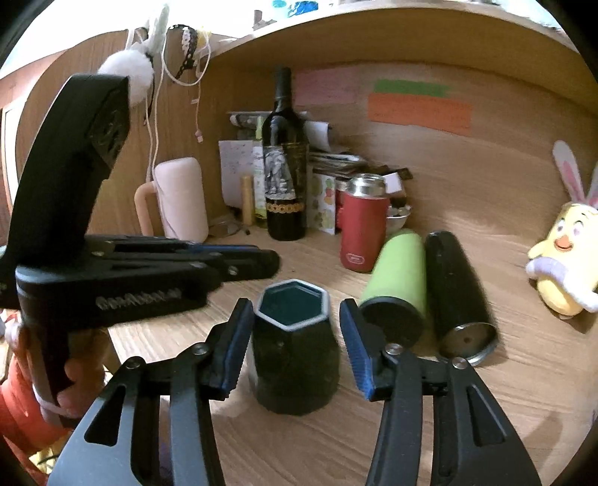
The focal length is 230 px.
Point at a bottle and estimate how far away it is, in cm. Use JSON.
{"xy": [285, 145], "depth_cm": 32.6}
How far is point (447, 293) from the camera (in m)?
0.184
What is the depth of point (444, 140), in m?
0.321
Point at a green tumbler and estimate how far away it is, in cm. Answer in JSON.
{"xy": [393, 299], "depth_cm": 16.8}
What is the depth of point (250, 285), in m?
0.295
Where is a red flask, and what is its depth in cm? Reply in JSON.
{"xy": [366, 203], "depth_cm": 26.5}
